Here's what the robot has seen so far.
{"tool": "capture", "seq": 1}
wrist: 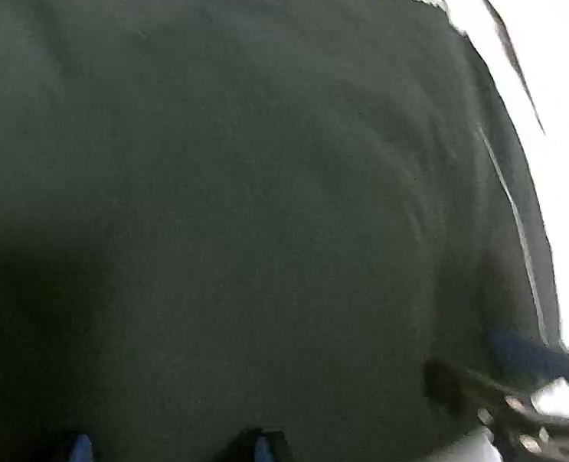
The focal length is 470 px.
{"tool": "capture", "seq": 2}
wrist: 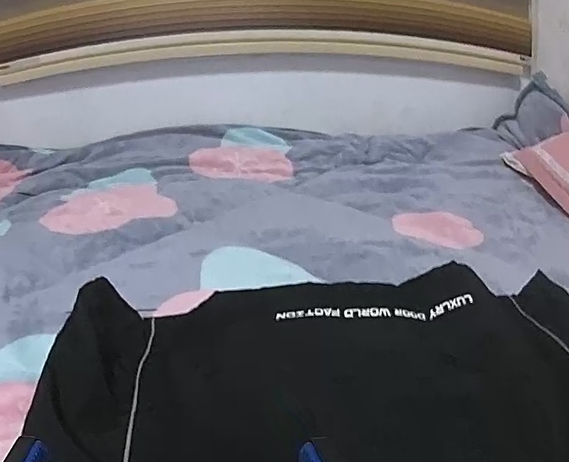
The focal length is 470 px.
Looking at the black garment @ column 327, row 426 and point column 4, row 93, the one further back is point column 4, row 93.
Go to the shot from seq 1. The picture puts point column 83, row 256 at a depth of 10.5 centimetres.
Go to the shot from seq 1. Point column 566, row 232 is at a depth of 60.9 centimetres.
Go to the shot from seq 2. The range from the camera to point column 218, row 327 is 37.1 centimetres.
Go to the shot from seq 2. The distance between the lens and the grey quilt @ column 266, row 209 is 83.4 centimetres.
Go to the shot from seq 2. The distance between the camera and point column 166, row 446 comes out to 27.3 centimetres.
